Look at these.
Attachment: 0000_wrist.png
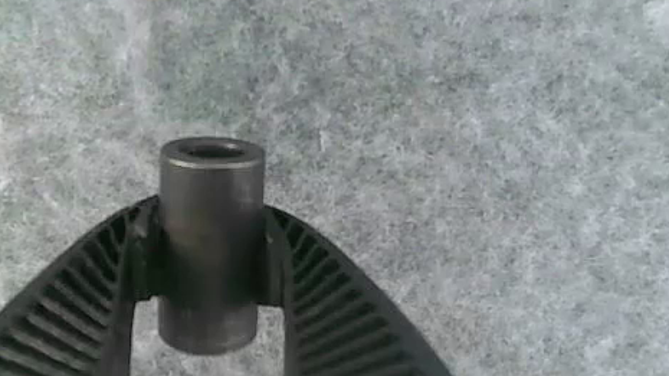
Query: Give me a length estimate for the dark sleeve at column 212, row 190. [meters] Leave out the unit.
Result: 0.041
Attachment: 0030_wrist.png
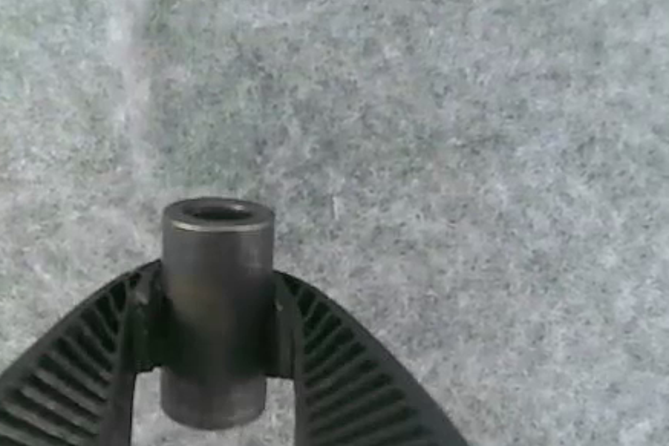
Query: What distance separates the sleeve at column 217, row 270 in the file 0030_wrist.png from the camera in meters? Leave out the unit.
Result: 0.118
